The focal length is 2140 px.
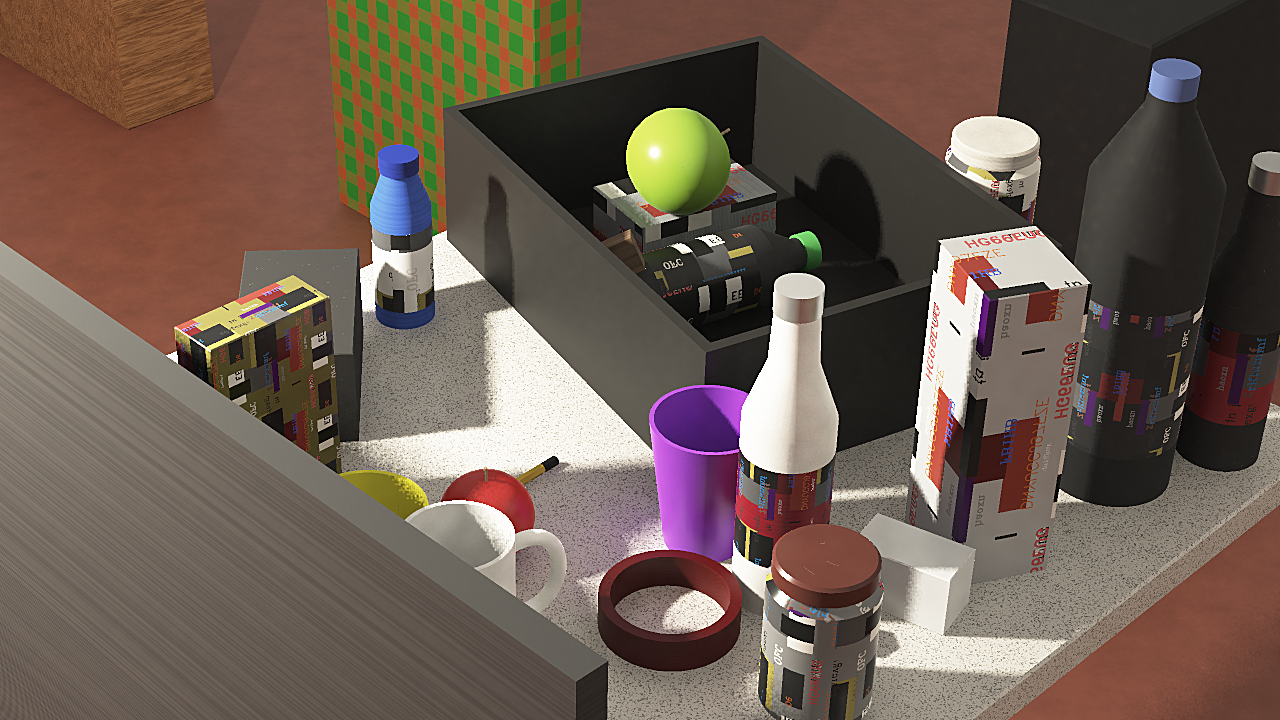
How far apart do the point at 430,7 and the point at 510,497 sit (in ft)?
6.715

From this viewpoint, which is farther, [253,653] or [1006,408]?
[1006,408]

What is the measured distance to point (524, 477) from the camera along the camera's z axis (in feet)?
4.844

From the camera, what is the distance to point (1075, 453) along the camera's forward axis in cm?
146.6

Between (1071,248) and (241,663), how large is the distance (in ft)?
6.467

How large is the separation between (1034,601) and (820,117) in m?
0.524

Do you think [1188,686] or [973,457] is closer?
[973,457]

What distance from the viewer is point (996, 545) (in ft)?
4.552

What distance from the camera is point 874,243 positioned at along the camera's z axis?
173.6 centimetres

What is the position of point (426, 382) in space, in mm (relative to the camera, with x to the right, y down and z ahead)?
(-158, 17, 1584)

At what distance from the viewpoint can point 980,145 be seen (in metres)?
1.616

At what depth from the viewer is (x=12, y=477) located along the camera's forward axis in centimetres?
132.7

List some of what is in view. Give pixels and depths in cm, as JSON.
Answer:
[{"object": "bottle", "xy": [402, 241], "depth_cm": 160.1}]

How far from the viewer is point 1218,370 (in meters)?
1.472

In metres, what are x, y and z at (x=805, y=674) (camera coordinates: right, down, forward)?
(0.097, 0.184, 1.250)

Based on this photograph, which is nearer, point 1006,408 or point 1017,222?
point 1006,408

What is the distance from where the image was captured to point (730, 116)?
1.837 meters

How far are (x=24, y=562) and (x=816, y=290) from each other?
0.536m
